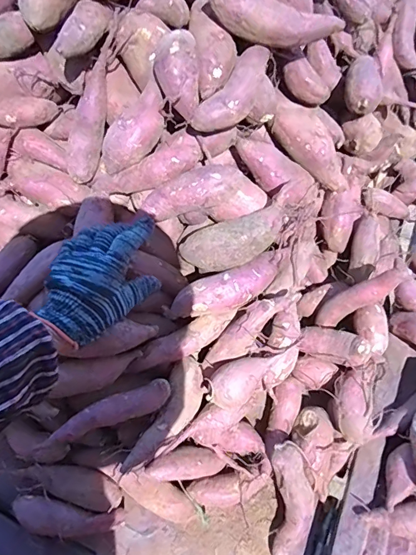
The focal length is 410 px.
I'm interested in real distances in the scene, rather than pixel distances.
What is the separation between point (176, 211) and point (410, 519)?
0.470 metres

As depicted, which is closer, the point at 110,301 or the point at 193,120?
the point at 110,301

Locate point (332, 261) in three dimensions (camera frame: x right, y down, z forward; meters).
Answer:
(0.212, -0.027, 0.701)

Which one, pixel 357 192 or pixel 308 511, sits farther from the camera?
pixel 357 192

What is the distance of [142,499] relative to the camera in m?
0.514

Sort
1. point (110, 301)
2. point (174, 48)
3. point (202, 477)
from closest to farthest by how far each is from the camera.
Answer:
point (110, 301) → point (174, 48) → point (202, 477)

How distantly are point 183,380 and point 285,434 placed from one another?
0.161 metres

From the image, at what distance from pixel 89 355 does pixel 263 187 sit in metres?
0.329

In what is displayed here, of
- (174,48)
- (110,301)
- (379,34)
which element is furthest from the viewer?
(379,34)

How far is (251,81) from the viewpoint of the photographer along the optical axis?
507mm

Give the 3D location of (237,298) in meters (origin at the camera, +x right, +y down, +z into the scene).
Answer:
(0.039, 0.027, 0.534)

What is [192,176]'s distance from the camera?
0.527 meters

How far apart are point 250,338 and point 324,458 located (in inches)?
7.16

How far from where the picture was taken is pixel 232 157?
60.6 cm

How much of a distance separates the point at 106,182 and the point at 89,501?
0.410 m

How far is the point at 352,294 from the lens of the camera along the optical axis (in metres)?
0.583

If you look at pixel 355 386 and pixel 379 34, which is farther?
pixel 379 34

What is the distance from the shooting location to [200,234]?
0.541 metres

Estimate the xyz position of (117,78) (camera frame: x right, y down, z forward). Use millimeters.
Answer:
(-126, -278, 576)

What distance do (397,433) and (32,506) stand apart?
47.1 centimetres

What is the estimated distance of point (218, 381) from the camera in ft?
1.658

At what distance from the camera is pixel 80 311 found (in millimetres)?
409

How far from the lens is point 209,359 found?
55.9 cm
